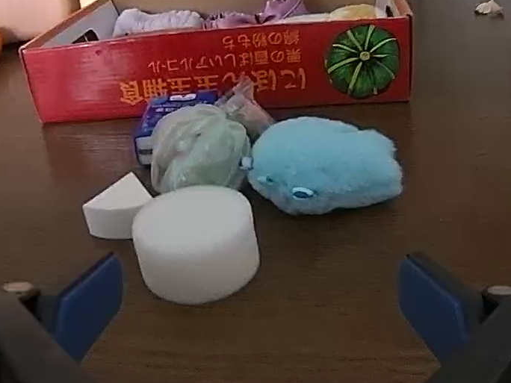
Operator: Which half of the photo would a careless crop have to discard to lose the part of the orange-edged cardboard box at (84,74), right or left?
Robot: left
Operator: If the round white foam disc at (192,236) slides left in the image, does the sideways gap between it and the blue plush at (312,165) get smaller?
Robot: no
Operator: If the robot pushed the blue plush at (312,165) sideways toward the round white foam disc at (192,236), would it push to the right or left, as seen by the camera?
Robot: left
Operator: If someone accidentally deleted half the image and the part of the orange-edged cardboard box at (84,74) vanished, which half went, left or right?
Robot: left
